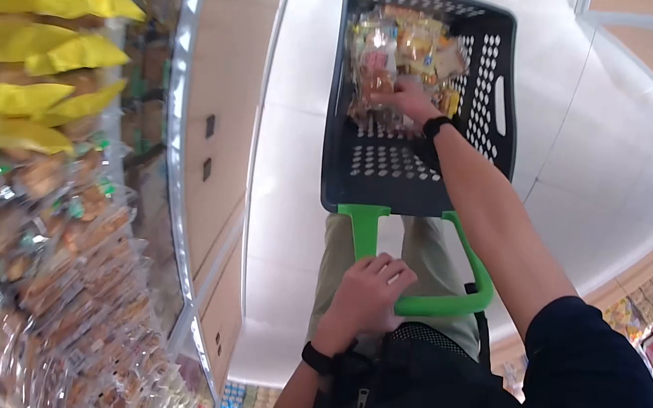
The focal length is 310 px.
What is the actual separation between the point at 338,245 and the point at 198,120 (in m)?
0.43

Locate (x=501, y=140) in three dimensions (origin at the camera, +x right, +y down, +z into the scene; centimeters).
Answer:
(36.6, -12.9, 55.8)

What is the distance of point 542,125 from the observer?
1003 mm

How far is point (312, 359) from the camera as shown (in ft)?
1.32

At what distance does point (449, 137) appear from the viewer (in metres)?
0.42

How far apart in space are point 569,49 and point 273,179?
1.39 meters

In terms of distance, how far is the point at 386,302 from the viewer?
39.9 cm

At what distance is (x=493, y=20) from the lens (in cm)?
54.6

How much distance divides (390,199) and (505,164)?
0.956 ft

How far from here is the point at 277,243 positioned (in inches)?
59.50

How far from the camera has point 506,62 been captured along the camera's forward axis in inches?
20.35

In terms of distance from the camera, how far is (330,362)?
0.39 m

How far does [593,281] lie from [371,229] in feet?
6.29

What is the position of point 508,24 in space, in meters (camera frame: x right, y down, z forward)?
(0.377, -0.378, 0.482)

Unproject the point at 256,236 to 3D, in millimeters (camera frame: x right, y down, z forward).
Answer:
(-340, 161, 1468)

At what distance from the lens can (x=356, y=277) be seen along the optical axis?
1.399 ft

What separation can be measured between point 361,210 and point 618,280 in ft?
6.37

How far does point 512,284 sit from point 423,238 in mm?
436
